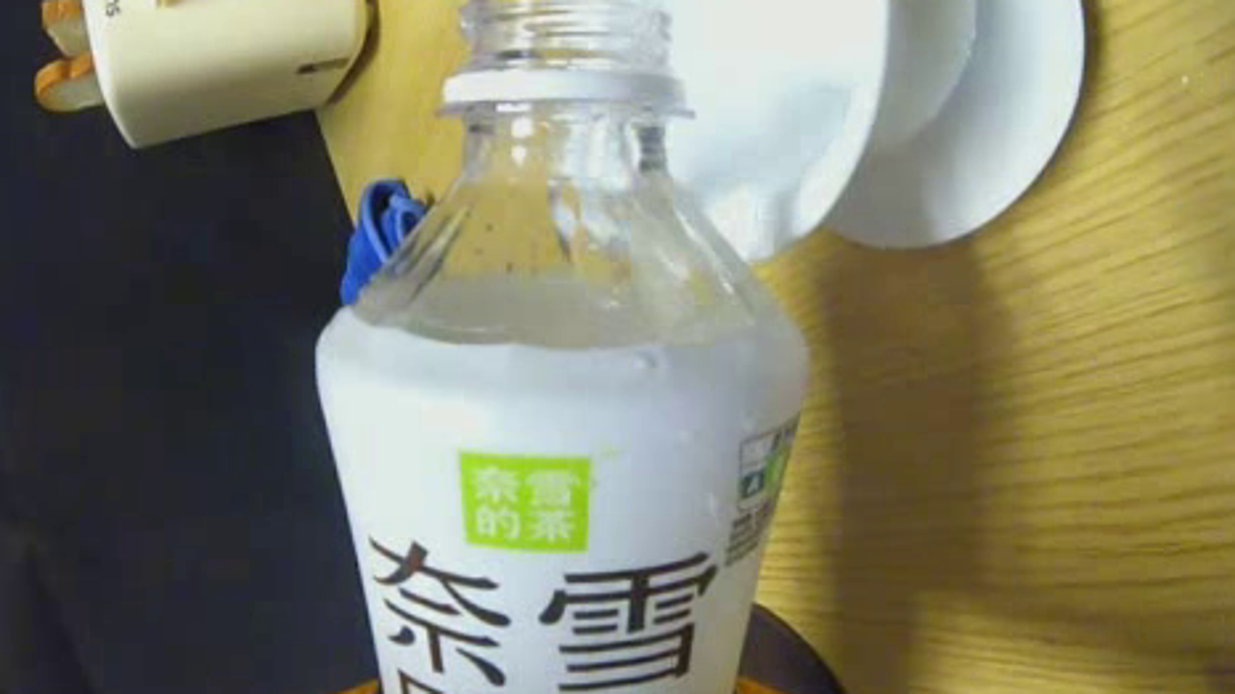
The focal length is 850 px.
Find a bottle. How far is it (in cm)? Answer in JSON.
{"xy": [563, 356], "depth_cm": 8.4}
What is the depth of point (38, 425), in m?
0.53
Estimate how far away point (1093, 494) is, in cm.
16.2
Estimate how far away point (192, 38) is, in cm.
42.3
